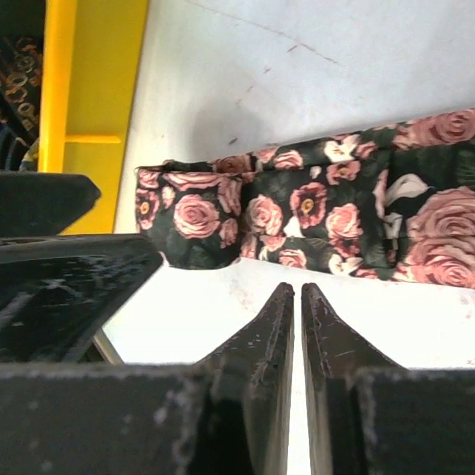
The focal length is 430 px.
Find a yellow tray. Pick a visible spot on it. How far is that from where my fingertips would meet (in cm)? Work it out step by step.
Where the fingertips would meet: at (295, 292), depth ≈ 14.9 cm
Yellow tray: at (95, 27), depth ≈ 25.7 cm
Forward = object depth − fingertip depth = 25.7 − 14.9 = 10.8 cm
Right of the fingertips ≈ -12.1 cm
Down from the fingertips ≈ -14.6 cm
Distance = √(forward² + right² + down²) = √(10.8² + (-12.1)² + (-14.6)²) = 21.8 cm
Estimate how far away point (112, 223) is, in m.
0.35
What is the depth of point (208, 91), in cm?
25.3
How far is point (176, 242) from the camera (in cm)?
21.2
